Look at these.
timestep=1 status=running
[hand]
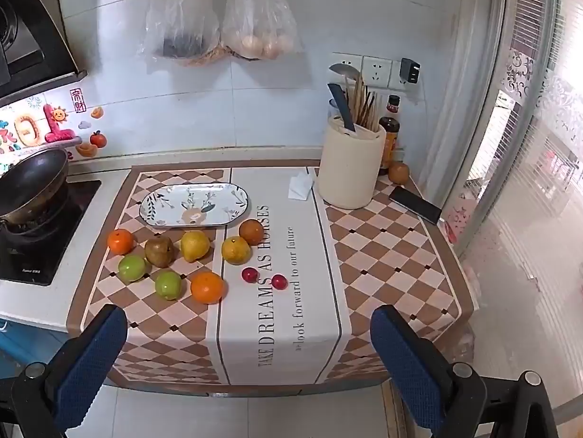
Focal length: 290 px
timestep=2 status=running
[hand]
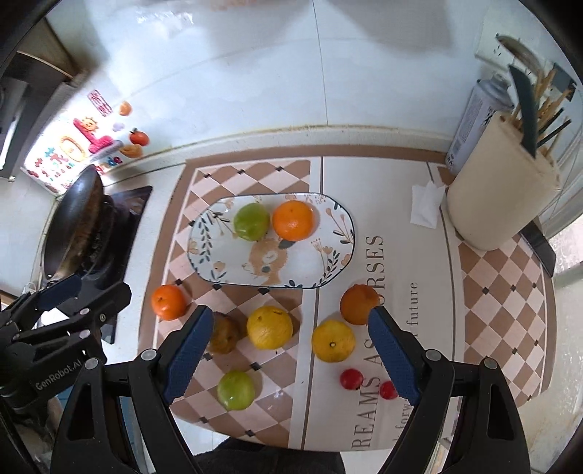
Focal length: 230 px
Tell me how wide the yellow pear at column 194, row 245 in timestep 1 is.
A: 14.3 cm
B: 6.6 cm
B

